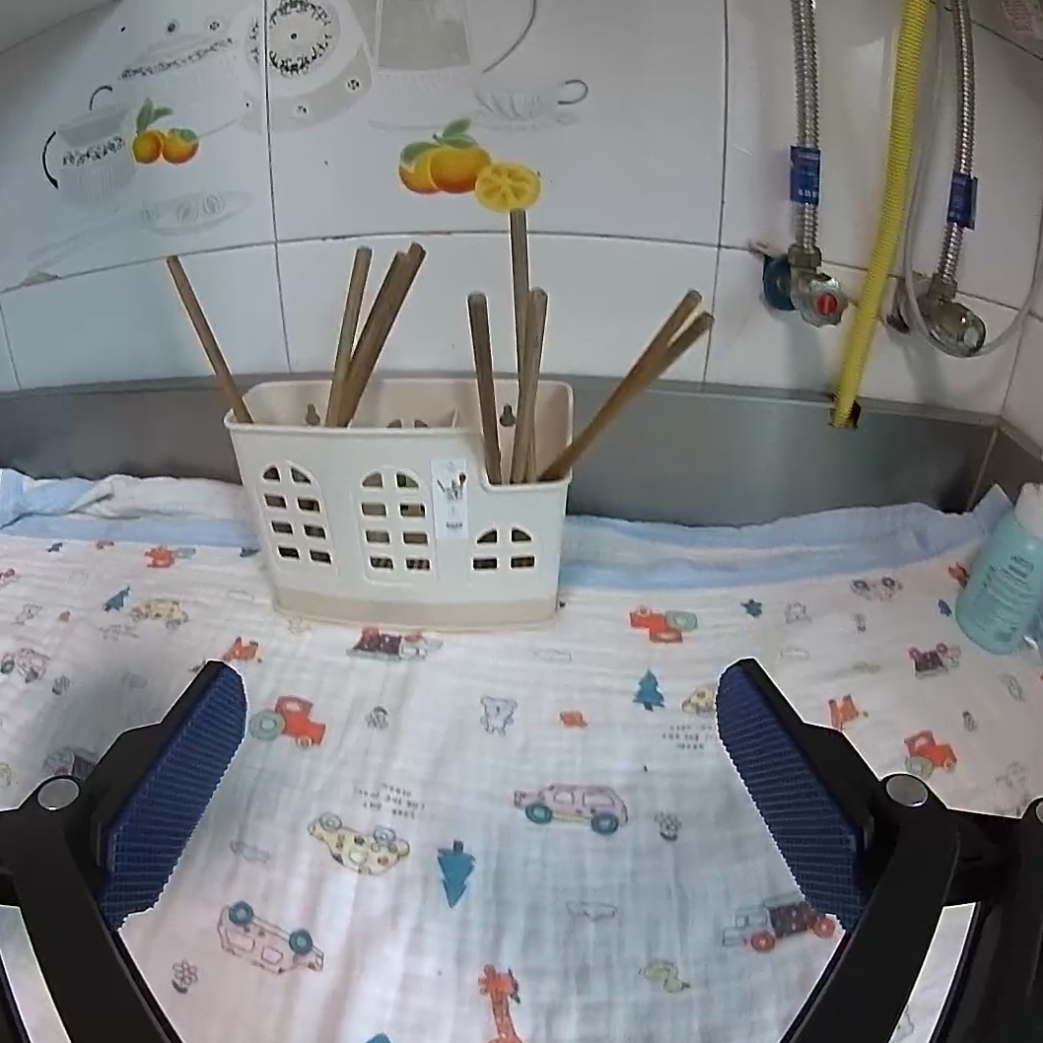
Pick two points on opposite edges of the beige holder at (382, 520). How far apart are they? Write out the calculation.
Physical size ≈ 18.5 cm
Opposite edges: (251, 504), (565, 504)
Size in pixels = 565 − 251 = 314 px
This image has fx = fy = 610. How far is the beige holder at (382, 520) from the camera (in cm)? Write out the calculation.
Depth = focal length × physical size / size in pixels = 610 × 18.5 / 314 = 35.9 cm
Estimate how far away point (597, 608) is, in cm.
39.5
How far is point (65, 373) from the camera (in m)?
0.487
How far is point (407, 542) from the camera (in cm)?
34.7
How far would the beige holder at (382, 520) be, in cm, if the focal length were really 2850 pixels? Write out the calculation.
Depth = focal length × physical size / size in pixels = 2850 × 18.5 / 314 = 167.9 cm
